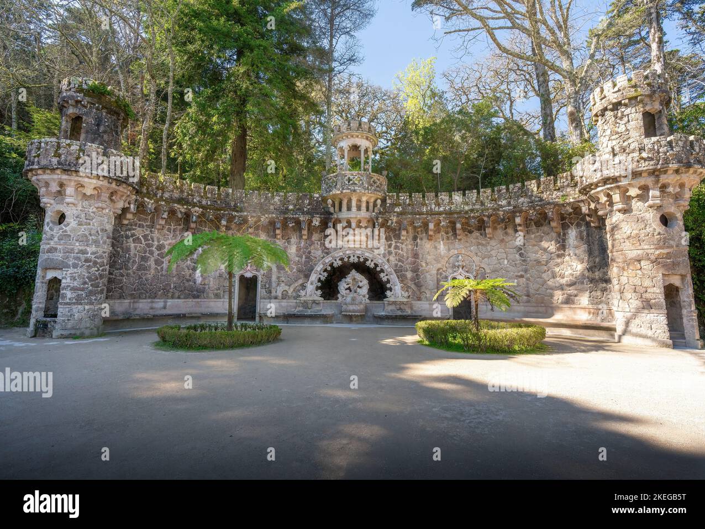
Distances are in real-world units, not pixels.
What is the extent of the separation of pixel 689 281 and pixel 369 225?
1260 cm

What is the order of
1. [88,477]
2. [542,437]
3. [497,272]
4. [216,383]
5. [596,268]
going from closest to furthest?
[88,477]
[542,437]
[216,383]
[596,268]
[497,272]

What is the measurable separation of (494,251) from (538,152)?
6.52 m

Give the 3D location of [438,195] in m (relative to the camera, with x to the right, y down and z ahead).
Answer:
(4.63, -3.67, 17.53)

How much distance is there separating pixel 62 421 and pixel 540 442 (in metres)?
6.18

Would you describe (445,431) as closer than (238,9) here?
Yes

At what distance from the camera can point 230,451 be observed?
3.59 metres

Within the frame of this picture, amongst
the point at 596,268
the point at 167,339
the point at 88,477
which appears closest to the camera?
the point at 88,477

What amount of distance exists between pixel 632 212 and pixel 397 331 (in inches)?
380

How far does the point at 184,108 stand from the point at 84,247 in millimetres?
13157

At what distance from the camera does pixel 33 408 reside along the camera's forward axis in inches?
196

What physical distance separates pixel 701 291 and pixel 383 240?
13276 mm

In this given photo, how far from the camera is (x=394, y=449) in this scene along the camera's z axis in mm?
3678

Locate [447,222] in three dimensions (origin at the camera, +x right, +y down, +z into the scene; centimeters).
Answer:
(495, -219, 1709)

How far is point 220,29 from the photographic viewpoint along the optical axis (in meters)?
16.3

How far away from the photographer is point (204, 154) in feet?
60.7

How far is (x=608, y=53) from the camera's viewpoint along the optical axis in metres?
20.9

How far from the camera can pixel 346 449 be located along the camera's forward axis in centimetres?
367

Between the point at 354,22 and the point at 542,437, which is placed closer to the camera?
the point at 542,437

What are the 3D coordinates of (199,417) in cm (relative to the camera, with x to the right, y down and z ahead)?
(-212, 212, 457)

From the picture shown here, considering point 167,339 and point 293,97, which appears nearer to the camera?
point 167,339

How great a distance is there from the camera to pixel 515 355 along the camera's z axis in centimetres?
916

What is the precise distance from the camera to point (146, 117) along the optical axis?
1626 cm
